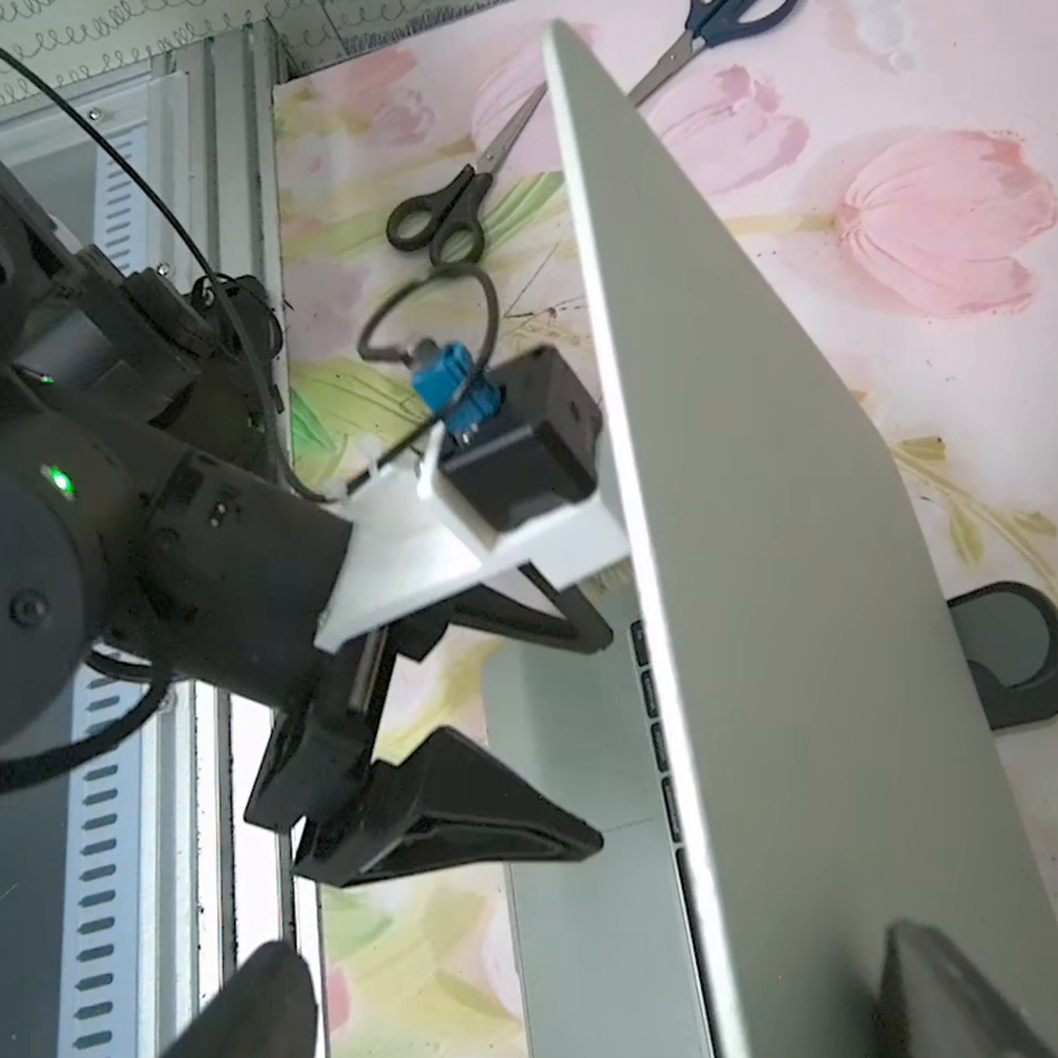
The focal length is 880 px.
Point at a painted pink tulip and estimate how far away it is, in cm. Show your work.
Position in the image: (944, 208)
Opposite edges: (836, 223), (1053, 223)
Size in the image = 1053 - 836 = 217 px
Physical size: about 10.8 cm
Depth = focal length * physical size / size in the image = 880 * 10.8 / 217 = 43.8 cm
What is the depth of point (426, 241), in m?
0.519
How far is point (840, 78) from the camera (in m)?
0.507
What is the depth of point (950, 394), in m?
0.427
